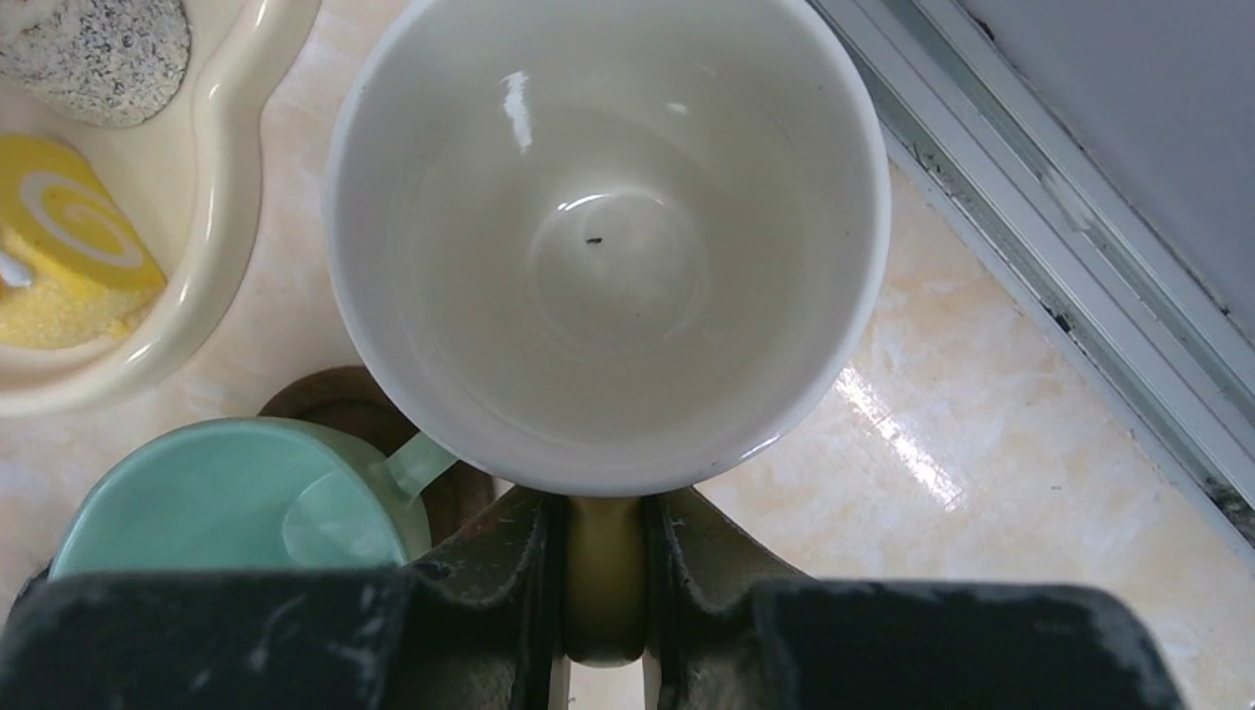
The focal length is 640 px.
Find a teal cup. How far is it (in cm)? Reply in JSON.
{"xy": [222, 496], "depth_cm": 18.1}
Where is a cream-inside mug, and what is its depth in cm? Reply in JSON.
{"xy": [607, 222], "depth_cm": 13.3}
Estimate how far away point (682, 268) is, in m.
0.131
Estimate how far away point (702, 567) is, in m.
0.078
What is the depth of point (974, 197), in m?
0.195
